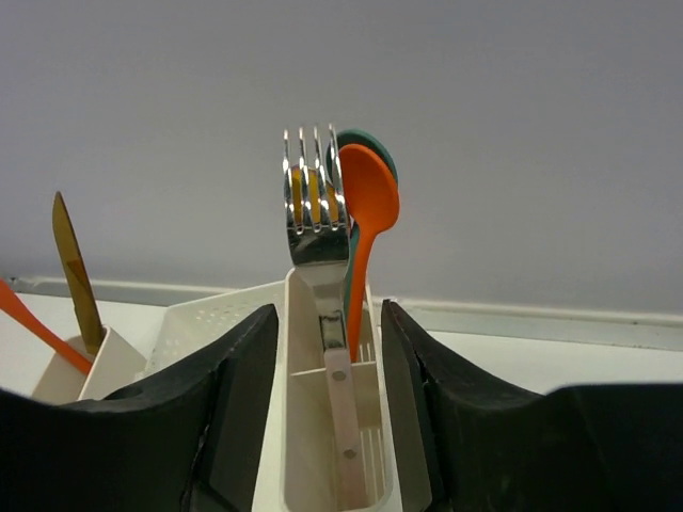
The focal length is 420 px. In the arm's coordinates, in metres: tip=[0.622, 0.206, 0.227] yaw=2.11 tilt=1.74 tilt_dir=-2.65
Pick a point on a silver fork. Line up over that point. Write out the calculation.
Silver fork: pixel (318, 242)
Where the gripper would land: (372, 411)
Error right in the picture ≈ 0.003 m
Error up in the picture ≈ 0.012 m
Picture right, in the arm's axes = (cos(yaw), sin(yaw)) = (cos(2.11), sin(2.11)) = (-0.513, 0.858)
Picture up, in the arm's axes = (-sin(yaw), cos(yaw)) = (-0.858, -0.513)
Move = error right × picture right + error up × picture up = 0.003 × (-0.513, 0.858) + 0.012 × (-0.858, -0.513) = (-0.012, -0.004) m
Target = tip + move = (0.622, 0.206) + (-0.012, -0.004) = (0.610, 0.202) m
Distance to move = √((-0.012)² + (-0.004)²) = 0.013 m
Lined up before the move (within 0.02 m)? 0.013 < 0.02, so yes
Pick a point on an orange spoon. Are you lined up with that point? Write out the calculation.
Orange spoon: pixel (370, 187)
Where the gripper would land: (372, 411)
Error right in the picture ≈ 0.021 m
Error up in the picture ≈ 0.063 m
Picture right, in the arm's axes = (cos(yaw), sin(yaw)) = (cos(2.11), sin(2.11)) = (-0.513, 0.858)
Picture up, in the arm's axes = (-sin(yaw), cos(yaw)) = (-0.858, -0.513)
Move = error right × picture right + error up × picture up = 0.021 × (-0.513, 0.858) + 0.063 × (-0.858, -0.513) = (-0.065, -0.014) m
Target = tip + move = (0.622, 0.206) + (-0.065, -0.014) = (0.557, 0.192) m
Distance to move = √((-0.065)² + (-0.014)²) = 0.066 m
Lined up (within 0.02 m)? 0.066 ≥ 0.02, so no
